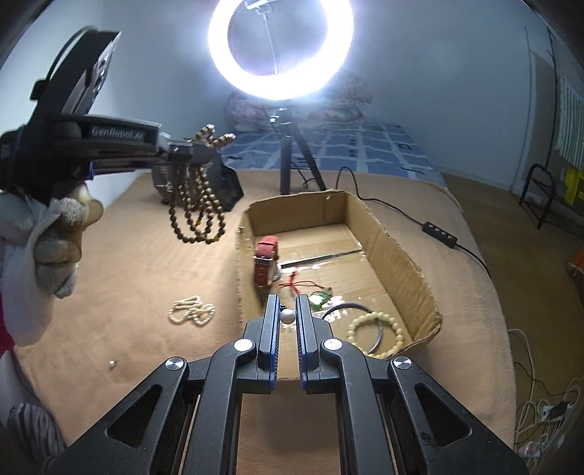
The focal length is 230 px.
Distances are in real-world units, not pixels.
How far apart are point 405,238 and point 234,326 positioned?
0.960 feet

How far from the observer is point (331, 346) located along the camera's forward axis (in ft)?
0.25

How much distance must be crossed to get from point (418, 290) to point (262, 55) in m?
0.41

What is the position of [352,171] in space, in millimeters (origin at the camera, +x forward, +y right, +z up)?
(576, 177, 196)

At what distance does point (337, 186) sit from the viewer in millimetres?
493

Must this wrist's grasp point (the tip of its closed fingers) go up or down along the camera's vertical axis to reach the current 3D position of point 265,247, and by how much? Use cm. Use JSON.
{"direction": "up", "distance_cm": 3.1}

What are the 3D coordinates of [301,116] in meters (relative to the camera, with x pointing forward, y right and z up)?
(1.007, 0.069, 0.640)

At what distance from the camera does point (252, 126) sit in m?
1.09

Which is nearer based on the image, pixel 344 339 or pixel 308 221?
pixel 344 339

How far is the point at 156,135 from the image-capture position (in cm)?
10.8

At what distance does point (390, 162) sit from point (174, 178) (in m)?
0.67

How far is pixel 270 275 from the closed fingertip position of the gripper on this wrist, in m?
0.13

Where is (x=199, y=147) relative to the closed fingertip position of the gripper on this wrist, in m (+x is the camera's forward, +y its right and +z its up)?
(0.035, -0.074, 0.116)

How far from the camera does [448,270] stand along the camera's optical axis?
274 millimetres

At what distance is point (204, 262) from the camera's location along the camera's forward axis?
1.094 feet

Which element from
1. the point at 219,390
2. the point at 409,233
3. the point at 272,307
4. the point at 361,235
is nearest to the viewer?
the point at 219,390

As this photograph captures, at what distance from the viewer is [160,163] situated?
0.460ft

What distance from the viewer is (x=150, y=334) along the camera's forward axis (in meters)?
0.23

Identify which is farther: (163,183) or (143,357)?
(163,183)

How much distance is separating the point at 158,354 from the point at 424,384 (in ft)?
0.89

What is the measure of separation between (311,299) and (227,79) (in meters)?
0.39

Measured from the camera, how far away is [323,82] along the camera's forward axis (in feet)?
0.88

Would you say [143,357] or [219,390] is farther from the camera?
[143,357]

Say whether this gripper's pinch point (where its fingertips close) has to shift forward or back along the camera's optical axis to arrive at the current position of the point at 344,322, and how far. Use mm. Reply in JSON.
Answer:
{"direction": "forward", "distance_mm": 100}

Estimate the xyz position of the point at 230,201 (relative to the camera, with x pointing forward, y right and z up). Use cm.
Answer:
(44.5, -11.7, 8.4)

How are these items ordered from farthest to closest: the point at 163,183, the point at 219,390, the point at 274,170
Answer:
1. the point at 274,170
2. the point at 163,183
3. the point at 219,390

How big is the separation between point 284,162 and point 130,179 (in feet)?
2.03
